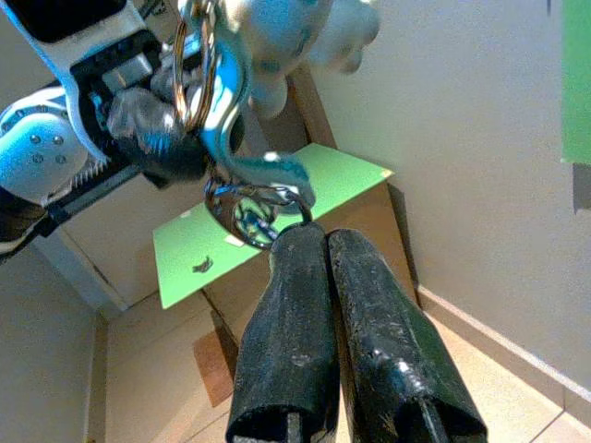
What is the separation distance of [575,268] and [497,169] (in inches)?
7.80

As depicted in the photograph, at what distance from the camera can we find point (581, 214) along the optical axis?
0.526m

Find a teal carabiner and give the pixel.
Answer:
[219, 134]

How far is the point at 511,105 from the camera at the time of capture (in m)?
0.540

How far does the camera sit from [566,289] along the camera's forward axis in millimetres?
628

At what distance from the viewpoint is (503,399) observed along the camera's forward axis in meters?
0.857

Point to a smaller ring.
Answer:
[254, 212]

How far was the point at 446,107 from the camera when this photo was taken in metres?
0.660

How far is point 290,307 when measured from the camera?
64 millimetres

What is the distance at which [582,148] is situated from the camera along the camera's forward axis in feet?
1.518

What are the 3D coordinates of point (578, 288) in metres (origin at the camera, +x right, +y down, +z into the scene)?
(0.471, 0.116, 0.604)

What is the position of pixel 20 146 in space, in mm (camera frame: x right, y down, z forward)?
(-165, -44, 223)

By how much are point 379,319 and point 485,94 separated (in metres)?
0.621

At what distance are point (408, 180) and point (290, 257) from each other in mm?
848

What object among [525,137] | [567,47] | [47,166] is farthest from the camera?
[525,137]

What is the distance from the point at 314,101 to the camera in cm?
106.8

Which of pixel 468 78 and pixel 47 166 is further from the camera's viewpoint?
pixel 468 78

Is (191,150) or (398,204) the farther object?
(398,204)

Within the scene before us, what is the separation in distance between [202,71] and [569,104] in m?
0.516
